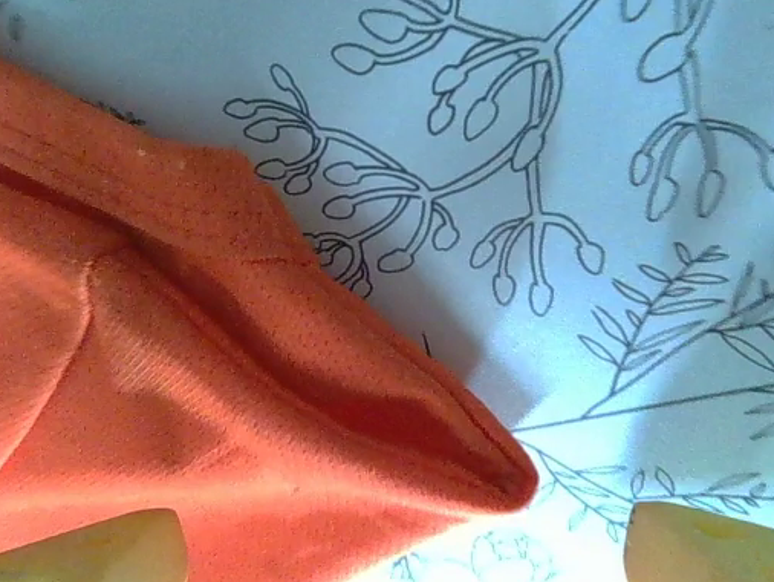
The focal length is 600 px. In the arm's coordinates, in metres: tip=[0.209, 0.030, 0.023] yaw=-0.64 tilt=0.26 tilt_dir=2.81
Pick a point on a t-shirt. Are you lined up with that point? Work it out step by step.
T-shirt: at (288, 402)
Where the gripper would land: (413, 515)
Error right in the picture ~ -0.020 m
Error up in the picture ~ 0.018 m
Picture right, in the arm's axes = (cos(yaw), sin(yaw)) = (cos(-0.64), sin(-0.64)) = (0.802, -0.597)
Picture up, in the arm's axes = (-sin(yaw), cos(yaw)) = (0.597, 0.802)
Move = error right * picture right + error up * picture up = -0.020 * (0.802, -0.597) + 0.018 * (0.597, 0.802) = (-0.005, 0.026) m
New position = tip + move = (0.209, 0.030) + (-0.005, 0.026) = (0.204, 0.056) m
Distance to move = sqrt((-0.005)**2 + 0.026**2) = 0.026 m
Lined up (within 0.02 m)? 0.026 >= 0.02, so no
